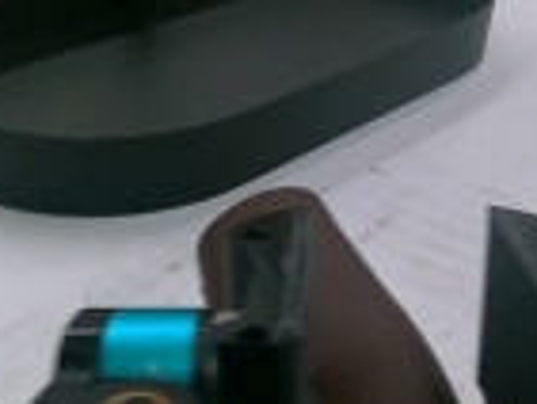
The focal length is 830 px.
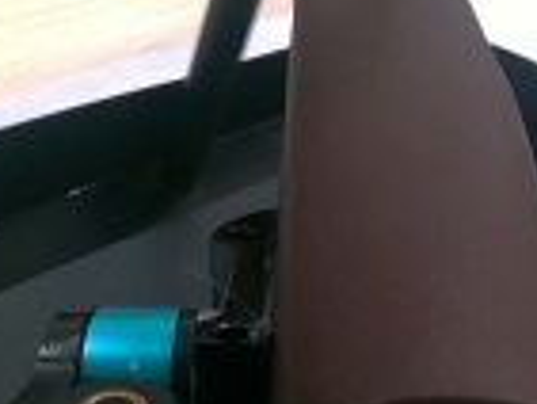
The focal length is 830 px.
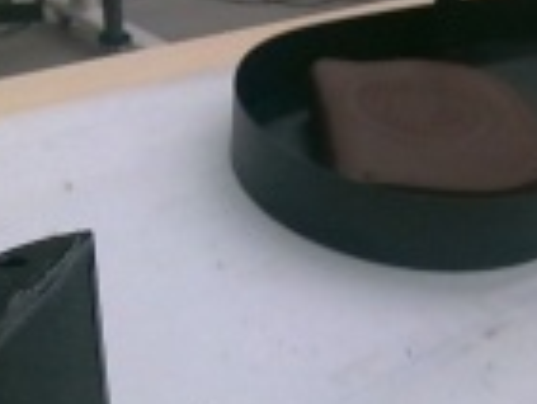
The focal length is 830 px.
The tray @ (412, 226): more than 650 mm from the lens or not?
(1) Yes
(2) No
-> 2
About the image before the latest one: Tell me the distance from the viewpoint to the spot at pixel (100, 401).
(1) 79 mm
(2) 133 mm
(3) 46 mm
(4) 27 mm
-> 1
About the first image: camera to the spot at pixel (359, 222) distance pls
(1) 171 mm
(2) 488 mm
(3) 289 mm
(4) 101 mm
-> 3
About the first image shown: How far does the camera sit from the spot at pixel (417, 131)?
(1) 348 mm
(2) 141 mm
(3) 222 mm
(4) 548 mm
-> 1
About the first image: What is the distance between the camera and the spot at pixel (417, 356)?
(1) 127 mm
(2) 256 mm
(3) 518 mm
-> 1
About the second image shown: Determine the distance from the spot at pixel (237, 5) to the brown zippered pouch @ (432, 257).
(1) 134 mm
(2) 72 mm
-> 1
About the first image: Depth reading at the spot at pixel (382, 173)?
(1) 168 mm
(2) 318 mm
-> 2
